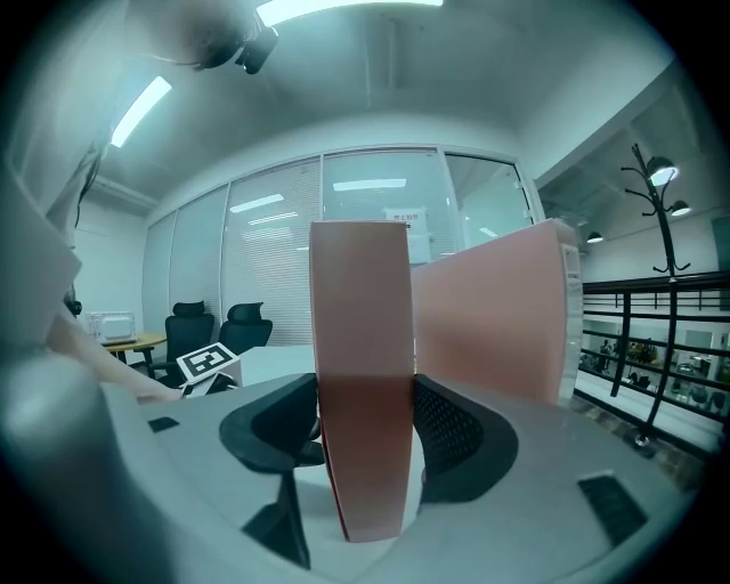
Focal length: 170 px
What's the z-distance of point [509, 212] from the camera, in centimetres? 141.7 cm
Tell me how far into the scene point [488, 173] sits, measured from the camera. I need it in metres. 1.396 m
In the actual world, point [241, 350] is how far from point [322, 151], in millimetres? 1878 mm
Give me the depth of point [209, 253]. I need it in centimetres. 148.0 cm
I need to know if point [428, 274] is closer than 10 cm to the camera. no
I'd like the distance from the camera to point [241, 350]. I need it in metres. 1.034 m
